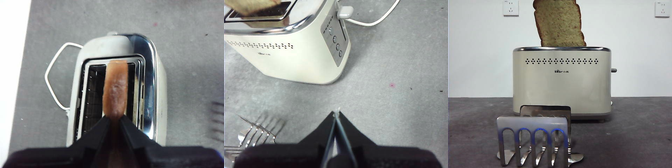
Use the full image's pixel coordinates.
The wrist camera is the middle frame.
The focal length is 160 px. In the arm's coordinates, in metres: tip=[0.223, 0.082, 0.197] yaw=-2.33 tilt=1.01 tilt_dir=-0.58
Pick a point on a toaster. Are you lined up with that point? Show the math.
Toaster: at (294, 52)
Spot straight below the gripper: (366, 156)
Offset right in the picture ≈ -0.094 m
Offset up in the picture ≈ 0.149 m
Picture right, in the arm's axes = (cos(yaw), sin(yaw)) = (cos(-2.33), sin(-2.33)) = (-0.688, -0.725)
Picture up, in the arm's axes = (-sin(yaw), cos(yaw)) = (0.725, -0.688)
Move = offset right * picture right + offset up * picture up = -0.094 * (-0.688, -0.725) + 0.149 * (0.725, -0.688) = (0.173, -0.034) m
Goal = tip + move = (0.223, 0.082) + (0.173, -0.034) = (0.396, 0.048) m
Length of the move = sqrt(0.173^2 + (-0.034)^2) = 0.176 m
Lined up (within 0.02 m)? 0.176 >= 0.02, so no
